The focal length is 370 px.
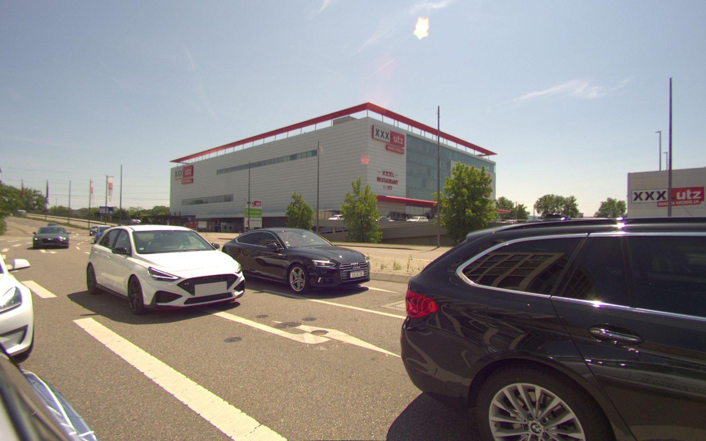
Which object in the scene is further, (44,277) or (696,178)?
(696,178)

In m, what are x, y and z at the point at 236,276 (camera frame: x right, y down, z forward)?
(-2.08, 1.04, 6.89)

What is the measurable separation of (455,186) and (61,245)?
99.8ft

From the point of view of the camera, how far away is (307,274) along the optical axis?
7613mm

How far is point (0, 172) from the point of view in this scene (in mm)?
57514

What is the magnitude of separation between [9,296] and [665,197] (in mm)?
37818

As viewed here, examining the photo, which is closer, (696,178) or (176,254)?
(176,254)

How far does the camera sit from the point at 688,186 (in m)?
27.7

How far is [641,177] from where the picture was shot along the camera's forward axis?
29768 mm

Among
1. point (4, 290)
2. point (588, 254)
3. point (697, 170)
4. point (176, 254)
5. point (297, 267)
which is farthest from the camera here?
point (697, 170)

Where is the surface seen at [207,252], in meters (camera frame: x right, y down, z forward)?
(-2.72, 0.62, 7.10)

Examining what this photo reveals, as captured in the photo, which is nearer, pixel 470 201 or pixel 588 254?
pixel 588 254

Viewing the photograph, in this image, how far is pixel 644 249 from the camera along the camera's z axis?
1899 mm

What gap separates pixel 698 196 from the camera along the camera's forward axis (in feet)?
89.5

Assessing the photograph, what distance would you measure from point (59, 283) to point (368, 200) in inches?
1378

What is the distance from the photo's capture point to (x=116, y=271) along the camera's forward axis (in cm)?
668

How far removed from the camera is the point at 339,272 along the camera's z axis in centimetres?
760

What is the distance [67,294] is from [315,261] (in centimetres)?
555

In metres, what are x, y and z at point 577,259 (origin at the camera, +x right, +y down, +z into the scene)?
(1.25, 0.21, 2.00)

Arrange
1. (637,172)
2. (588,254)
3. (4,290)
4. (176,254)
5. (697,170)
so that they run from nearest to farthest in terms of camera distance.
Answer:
(588,254) → (4,290) → (176,254) → (697,170) → (637,172)

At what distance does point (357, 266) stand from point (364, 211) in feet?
115

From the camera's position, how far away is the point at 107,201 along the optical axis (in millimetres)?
74384

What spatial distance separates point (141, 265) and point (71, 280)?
5740 millimetres
